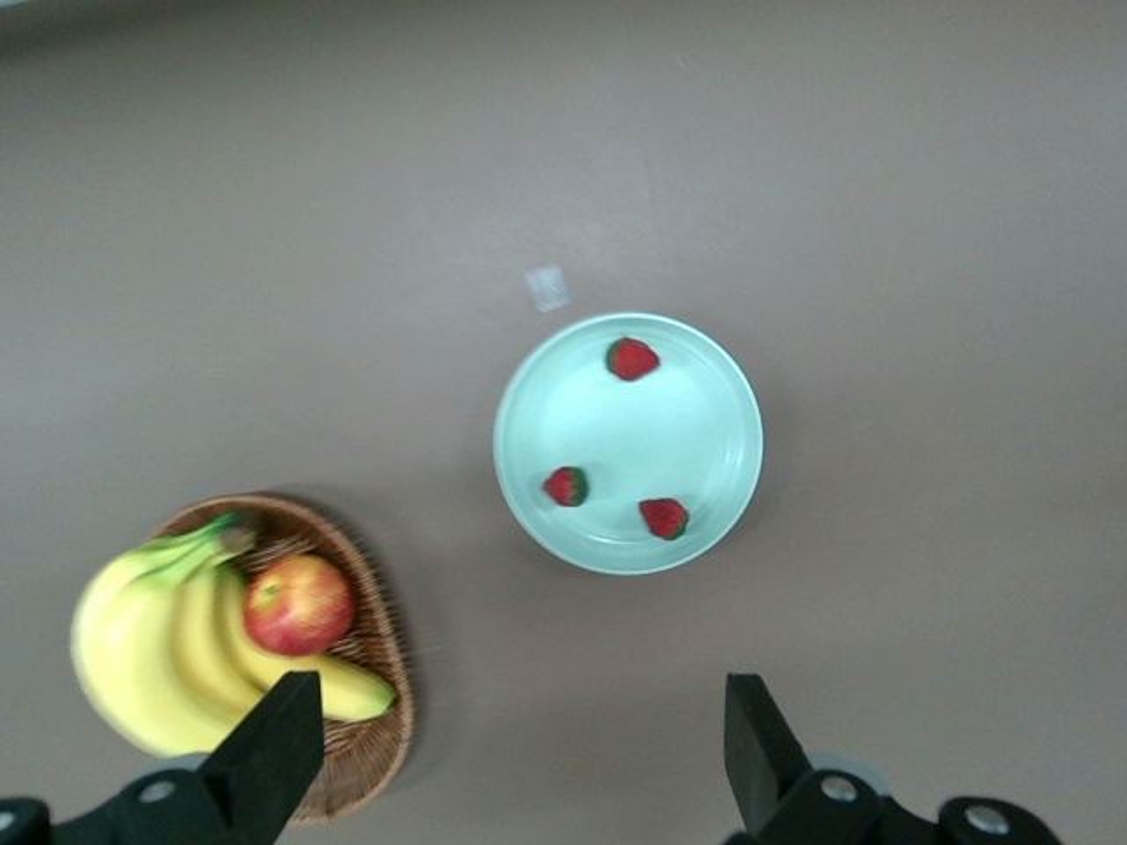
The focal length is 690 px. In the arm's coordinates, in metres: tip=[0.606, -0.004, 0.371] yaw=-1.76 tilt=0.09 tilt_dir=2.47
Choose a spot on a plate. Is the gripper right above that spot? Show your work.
Plate: at (661, 432)
Going straight down, the gripper lands at: (575, 431)
Gap right in the image: about 0.065 m
Gap up in the image: about -0.002 m
Image right, in the arm's axes = (cos(yaw), sin(yaw)) = (cos(-1.76), sin(-1.76)) = (-0.188, -0.982)
Image up, in the arm's axes = (-sin(yaw), cos(yaw)) = (0.982, -0.188)
Move = gap right * image right + gap up * image up = 0.065 * (-0.188, -0.982) + (-0.002) * (0.982, -0.188) = (-0.014, -0.063) m
New position = tip + move = (0.606, -0.004) + (-0.014, -0.063) = (0.592, -0.067) m
Distance to move = sqrt((-0.014)^2 + (-0.063)^2) = 0.065 m
Lined up (within 0.02 m)? 0.065 >= 0.02, so no
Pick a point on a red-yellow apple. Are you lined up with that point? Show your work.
Red-yellow apple: at (300, 606)
Going straight down, the gripper lands at: (575, 431)
Gap right in the image: about -0.198 m
Gap up in the image: about -0.113 m
Image right, in the arm's axes = (cos(yaw), sin(yaw)) = (cos(-1.76), sin(-1.76)) = (-0.188, -0.982)
Image up, in the arm's axes = (-sin(yaw), cos(yaw)) = (0.982, -0.188)
Move = gap right * image right + gap up * image up = -0.198 * (-0.188, -0.982) + (-0.113) * (0.982, -0.188) = (-0.074, 0.216) m
New position = tip + move = (0.606, -0.004) + (-0.074, 0.216) = (0.532, 0.212) m
Distance to move = sqrt((-0.074)^2 + 0.216^2) = 0.228 m
Lined up (within 0.02 m)? 0.228 >= 0.02, so no
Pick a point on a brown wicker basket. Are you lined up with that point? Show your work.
Brown wicker basket: at (384, 655)
Going straight down, the gripper lands at: (575, 431)
Gap right in the image: about -0.156 m
Gap up in the image: about -0.176 m
Image right, in the arm's axes = (cos(yaw), sin(yaw)) = (cos(-1.76), sin(-1.76)) = (-0.188, -0.982)
Image up, in the arm's axes = (-sin(yaw), cos(yaw)) = (0.982, -0.188)
Move = gap right * image right + gap up * image up = -0.156 * (-0.188, -0.982) + (-0.176) * (0.982, -0.188) = (-0.144, 0.186) m
New position = tip + move = (0.606, -0.004) + (-0.144, 0.186) = (0.462, 0.182) m
Distance to move = sqrt((-0.144)^2 + 0.186^2) = 0.235 m
Lined up (within 0.02 m)? 0.235 >= 0.02, so no
